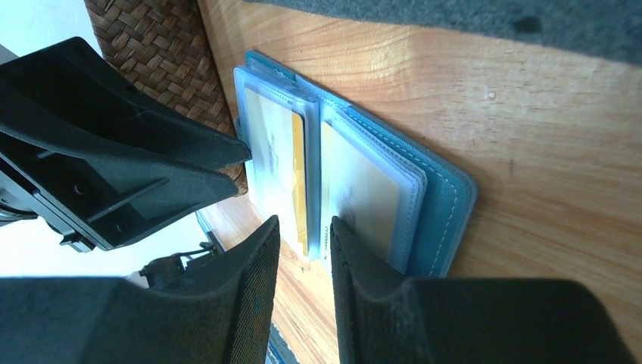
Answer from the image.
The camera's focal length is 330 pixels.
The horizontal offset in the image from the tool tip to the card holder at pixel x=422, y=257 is 1.5 inches to the right.
